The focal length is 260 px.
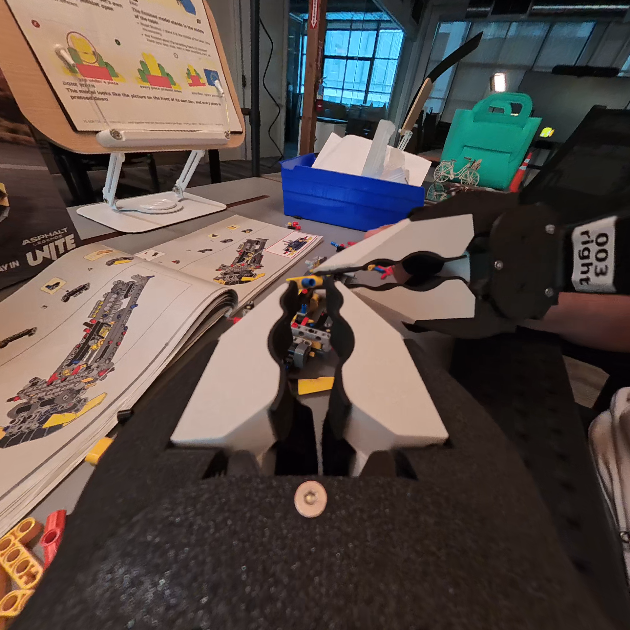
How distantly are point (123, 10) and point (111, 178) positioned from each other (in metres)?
0.215

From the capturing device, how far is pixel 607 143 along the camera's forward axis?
0.965 metres

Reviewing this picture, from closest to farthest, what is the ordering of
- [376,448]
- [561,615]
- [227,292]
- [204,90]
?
[561,615], [376,448], [227,292], [204,90]

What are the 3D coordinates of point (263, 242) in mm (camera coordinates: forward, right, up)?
(449, -87, 123)

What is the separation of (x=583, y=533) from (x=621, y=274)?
5.53 inches

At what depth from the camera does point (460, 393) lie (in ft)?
0.247

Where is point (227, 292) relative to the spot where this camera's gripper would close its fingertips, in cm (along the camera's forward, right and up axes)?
(12.1, -9.1, 0.9)

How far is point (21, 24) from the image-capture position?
0.284 metres

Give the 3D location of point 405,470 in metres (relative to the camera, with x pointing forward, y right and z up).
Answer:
(0.061, 0.021, -0.036)

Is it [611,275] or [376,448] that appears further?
[611,275]

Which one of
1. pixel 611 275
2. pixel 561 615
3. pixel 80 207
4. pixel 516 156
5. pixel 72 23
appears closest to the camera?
pixel 561 615

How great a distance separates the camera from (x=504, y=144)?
1074 mm

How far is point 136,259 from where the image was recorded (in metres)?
0.296

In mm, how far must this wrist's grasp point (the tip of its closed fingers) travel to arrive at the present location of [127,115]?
421

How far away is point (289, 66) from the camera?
4956 millimetres

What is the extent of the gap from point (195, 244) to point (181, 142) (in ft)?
0.537

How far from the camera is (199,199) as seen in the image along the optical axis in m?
0.594

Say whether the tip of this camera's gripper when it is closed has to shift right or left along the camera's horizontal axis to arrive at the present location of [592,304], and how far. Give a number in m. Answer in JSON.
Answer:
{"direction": "right", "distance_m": 0.282}

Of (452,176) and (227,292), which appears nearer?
(227,292)

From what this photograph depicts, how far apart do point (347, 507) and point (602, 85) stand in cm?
689.4

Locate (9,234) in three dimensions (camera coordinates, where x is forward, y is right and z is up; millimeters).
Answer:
(276, -319, 84)

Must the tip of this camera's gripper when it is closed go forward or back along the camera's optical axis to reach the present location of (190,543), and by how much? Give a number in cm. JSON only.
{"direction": "back", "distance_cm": 10.9}

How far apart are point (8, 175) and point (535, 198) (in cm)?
155.9

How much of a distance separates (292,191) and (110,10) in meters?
0.329

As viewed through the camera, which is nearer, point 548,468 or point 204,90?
point 548,468

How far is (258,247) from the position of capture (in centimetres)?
43.2

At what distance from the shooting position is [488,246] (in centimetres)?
16.4
